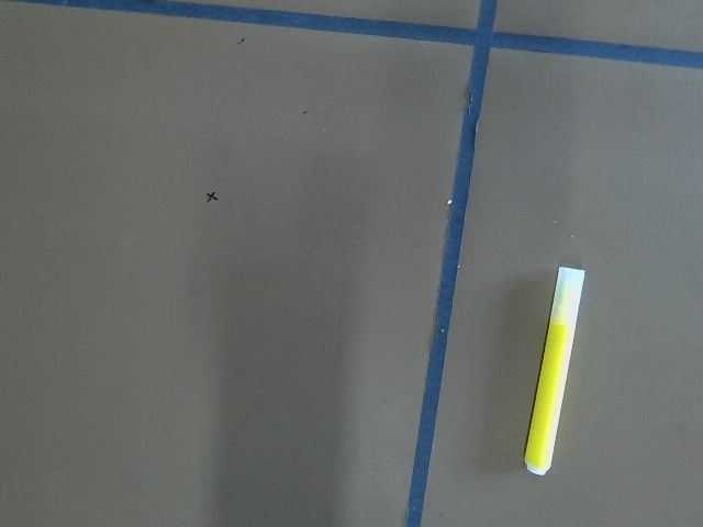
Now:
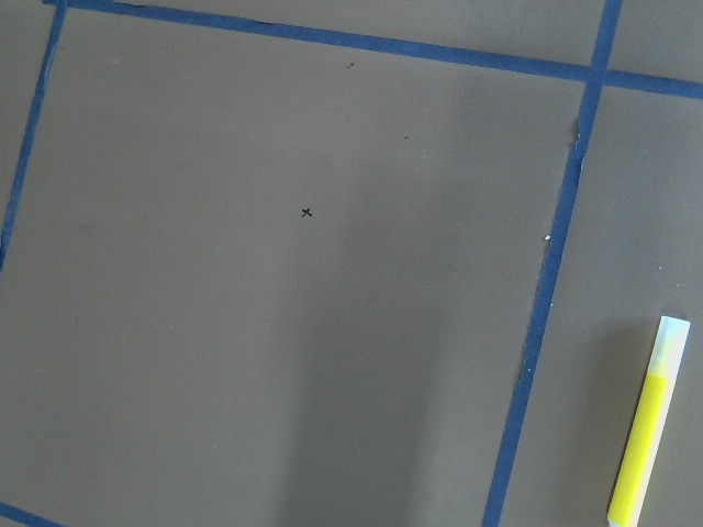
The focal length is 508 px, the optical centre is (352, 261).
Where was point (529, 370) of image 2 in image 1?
[443, 331]
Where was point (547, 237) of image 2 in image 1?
[449, 202]
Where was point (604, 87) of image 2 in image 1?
[492, 49]
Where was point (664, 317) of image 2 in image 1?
[561, 268]
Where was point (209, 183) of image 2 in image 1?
[106, 175]
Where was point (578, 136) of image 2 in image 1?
[470, 100]
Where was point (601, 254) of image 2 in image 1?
[500, 213]
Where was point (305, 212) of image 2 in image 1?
[211, 196]
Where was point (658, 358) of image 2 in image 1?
[558, 307]
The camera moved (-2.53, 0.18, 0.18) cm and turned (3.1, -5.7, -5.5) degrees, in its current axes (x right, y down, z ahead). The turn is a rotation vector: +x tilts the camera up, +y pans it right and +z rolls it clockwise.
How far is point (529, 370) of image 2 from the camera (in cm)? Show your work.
In image 1: (443, 331)
Lens distortion: small
With the camera's turn undone = (443, 331) rotated by (-3.1, 5.7, 5.5) degrees = (489, 372)
Shift in x = 489 - 529 = -40 px
Pixels from centre = 489 - 352 = 137 px
Depth = (focal length * move right - pixels from centre * move ahead) / shift = (508 * (-2.53) - 137 * 0.18) / (-40) = (-1285.24 - 24.66) / (-40) = -1309.9 / (-40) = 32.7 cm
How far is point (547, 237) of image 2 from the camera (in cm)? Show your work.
In image 1: (449, 202)
Lens distortion: small
With the camera's turn undone = (449, 202) rotated by (-3.1, 5.7, 5.5) degrees = (506, 241)
Shift in x = 506 - 547 = -41 px
Pixels from centre = 506 - 352 = 154 px
Depth = (focal length * move right - pixels from centre * move ahead) / shift = (508 * (-2.53) - 154 * 0.18) / (-41) = (-1285.24 - 27.72) / (-41) = -1312.96 / (-41) = 32.0 cm
